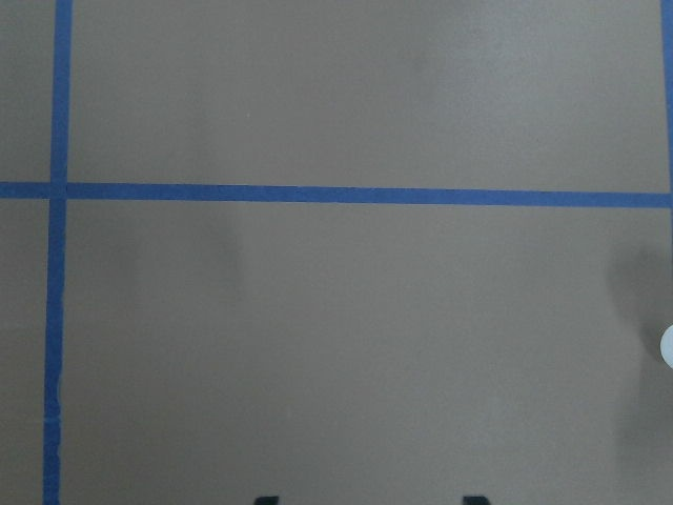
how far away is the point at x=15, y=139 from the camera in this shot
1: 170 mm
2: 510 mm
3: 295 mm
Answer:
3
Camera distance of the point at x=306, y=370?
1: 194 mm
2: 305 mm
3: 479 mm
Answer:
2
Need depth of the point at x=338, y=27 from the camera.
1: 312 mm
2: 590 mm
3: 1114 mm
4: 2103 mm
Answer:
1
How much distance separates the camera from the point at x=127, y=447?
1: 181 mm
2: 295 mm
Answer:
2
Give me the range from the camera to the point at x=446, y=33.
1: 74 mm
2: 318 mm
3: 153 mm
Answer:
2
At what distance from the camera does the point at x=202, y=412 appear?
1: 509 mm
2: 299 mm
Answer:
2
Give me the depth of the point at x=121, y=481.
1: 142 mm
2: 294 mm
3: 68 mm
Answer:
2
